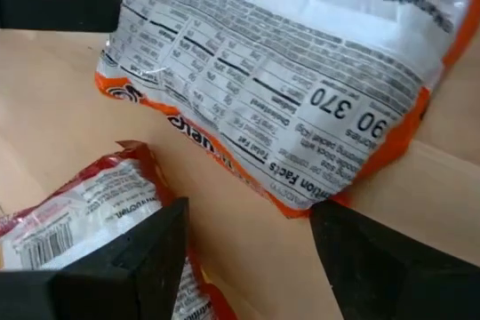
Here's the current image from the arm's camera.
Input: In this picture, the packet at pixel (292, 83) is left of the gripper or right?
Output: right
